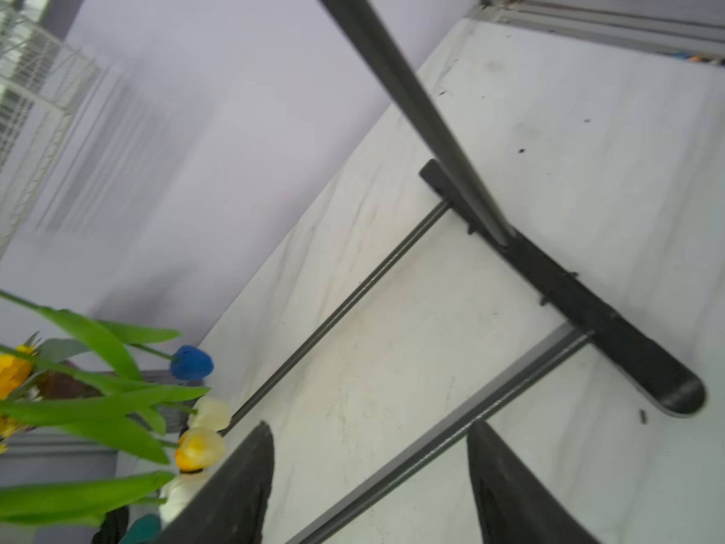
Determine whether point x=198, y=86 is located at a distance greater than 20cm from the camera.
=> yes
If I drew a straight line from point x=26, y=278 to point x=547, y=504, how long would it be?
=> approximately 70.1cm
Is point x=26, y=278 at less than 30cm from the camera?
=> no
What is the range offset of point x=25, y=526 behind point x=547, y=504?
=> approximately 16.4cm
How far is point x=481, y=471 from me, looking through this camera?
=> approximately 8.6cm
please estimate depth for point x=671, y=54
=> approximately 27.3cm
